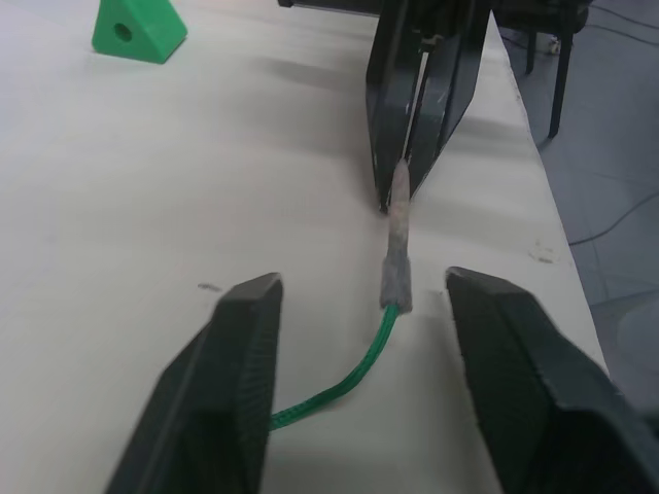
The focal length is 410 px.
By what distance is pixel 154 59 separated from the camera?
170mm

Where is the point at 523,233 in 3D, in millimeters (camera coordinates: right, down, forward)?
(62, -4, 129)

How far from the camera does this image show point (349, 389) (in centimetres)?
8.9

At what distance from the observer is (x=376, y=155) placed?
121mm

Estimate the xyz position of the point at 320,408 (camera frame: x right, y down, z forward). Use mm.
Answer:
(-2, 36, 89)

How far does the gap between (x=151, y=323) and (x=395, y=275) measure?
6.2cm

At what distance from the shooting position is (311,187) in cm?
13.3

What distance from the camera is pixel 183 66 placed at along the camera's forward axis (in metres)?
0.174

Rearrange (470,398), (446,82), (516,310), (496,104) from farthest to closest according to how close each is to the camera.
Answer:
(496,104) > (446,82) > (470,398) > (516,310)

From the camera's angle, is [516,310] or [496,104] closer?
[516,310]

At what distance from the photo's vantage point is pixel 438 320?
10.5cm

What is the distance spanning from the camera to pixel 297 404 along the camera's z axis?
0.287 ft

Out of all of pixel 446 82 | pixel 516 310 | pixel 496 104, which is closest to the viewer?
pixel 516 310

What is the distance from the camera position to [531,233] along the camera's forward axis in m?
0.129

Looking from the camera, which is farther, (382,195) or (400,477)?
(382,195)

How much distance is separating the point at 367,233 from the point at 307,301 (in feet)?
0.097

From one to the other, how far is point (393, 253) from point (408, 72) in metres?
0.058

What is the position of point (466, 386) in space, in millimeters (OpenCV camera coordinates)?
(31, 32, 92)

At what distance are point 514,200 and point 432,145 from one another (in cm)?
4.0

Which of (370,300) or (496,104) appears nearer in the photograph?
(370,300)

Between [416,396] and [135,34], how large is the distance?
0.561 ft

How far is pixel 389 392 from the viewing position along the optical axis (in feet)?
0.304

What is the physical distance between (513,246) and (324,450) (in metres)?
0.083
